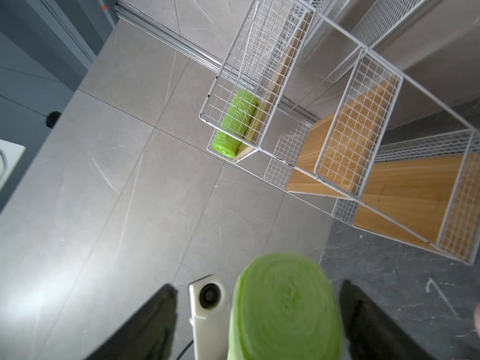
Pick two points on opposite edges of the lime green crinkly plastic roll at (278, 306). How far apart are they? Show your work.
Real size ≈ 4.5 cm
Opposite edges: (232, 306), (337, 306)
Size in pixels = 337 − 232 = 105 px
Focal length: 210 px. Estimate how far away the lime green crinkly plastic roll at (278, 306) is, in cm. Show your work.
Distance from the camera = focal length × real size ÷ size in pixels = 210 × 4.5 ÷ 105 = 9.0 cm
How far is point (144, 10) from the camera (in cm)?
66.3
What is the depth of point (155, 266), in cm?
64.6
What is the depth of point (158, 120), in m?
0.69
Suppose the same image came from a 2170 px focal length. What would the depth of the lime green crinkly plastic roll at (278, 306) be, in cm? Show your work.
Distance from the camera = focal length × real size ÷ size in pixels = 2170 × 4.5 ÷ 105 = 93.0 cm
